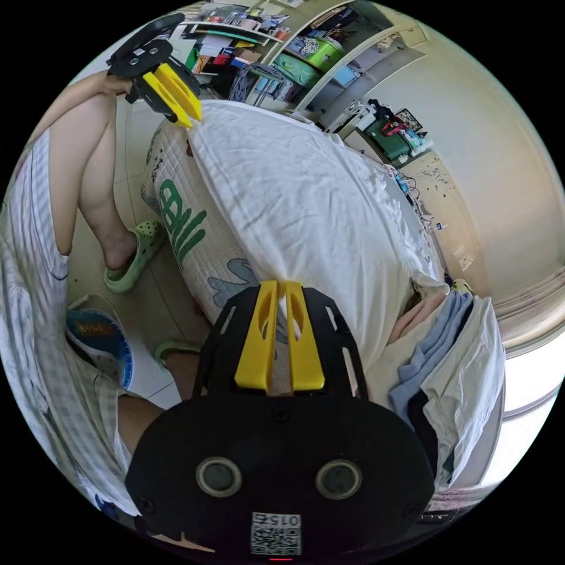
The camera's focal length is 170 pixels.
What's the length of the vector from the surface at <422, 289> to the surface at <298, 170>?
499 mm
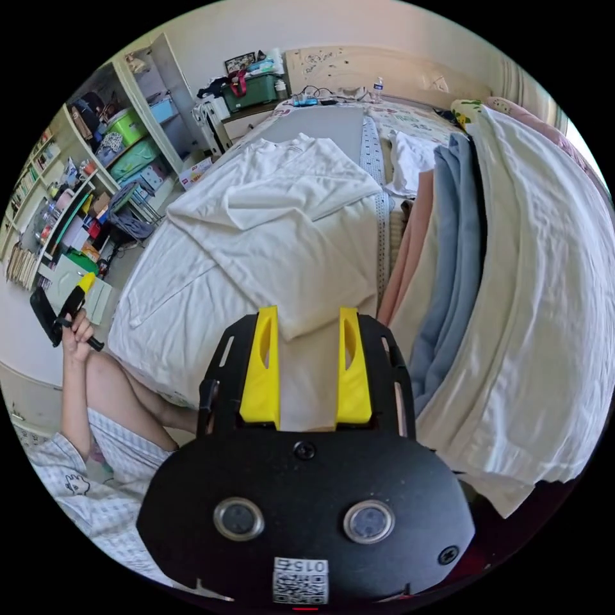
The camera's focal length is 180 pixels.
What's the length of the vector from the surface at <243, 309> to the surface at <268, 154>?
565 mm
